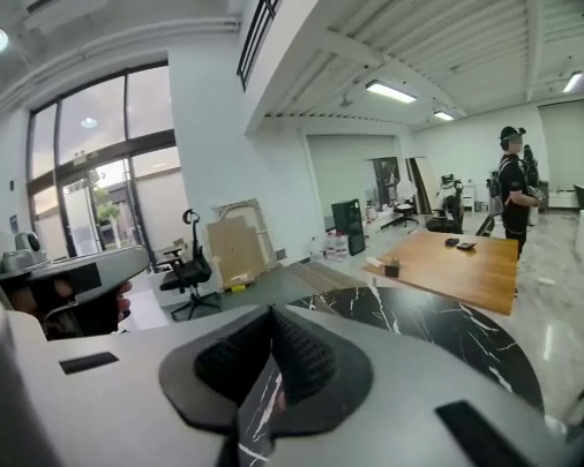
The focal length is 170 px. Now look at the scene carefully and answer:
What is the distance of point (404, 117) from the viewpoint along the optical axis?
388.1cm

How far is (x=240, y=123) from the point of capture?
2.675 metres

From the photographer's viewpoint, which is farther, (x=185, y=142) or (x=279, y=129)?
(x=279, y=129)

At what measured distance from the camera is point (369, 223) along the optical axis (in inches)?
151.24

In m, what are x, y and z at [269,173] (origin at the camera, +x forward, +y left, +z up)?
(3.044, 0.398, 1.089)

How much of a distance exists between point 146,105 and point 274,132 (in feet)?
8.310

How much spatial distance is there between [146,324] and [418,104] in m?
6.423

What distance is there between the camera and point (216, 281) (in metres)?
2.497

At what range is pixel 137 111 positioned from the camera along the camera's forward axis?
6.705 feet

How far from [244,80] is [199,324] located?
366.4 cm

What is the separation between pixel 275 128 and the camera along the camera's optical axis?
2.976 m

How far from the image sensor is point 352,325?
8.3cm

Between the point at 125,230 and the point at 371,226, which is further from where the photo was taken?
the point at 371,226

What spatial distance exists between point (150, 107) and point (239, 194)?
2.425 m

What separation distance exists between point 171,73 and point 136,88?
0.800 m

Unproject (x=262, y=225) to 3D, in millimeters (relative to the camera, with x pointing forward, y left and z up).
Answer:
(3061, 518, 139)

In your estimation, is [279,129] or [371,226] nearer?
[279,129]

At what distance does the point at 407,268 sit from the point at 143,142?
4.034 meters

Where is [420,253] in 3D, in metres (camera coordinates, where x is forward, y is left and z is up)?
(1.319, -1.077, -0.176)

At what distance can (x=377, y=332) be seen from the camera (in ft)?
0.246

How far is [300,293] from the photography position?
2.317 m
